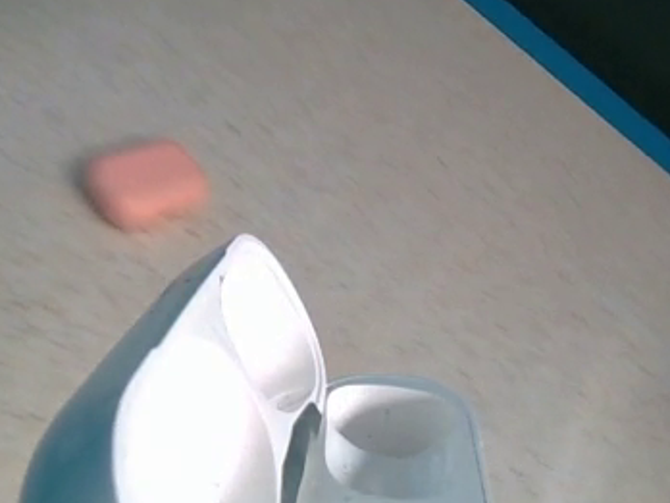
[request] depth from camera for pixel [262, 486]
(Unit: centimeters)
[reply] Somewhere near 6.9 cm.
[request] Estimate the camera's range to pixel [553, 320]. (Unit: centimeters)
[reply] The camera is 48.3 cm from pixel [553, 320].
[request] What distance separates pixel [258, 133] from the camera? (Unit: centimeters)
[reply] That's 47.4 cm.
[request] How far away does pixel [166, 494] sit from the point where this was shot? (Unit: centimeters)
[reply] It's roughly 5.4 cm from the lens.
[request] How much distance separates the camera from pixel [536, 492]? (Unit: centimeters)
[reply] I'd say 39.9 cm.
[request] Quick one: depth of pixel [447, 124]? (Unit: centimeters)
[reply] Somewhere near 56.0 cm.
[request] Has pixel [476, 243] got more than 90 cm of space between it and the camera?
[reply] no
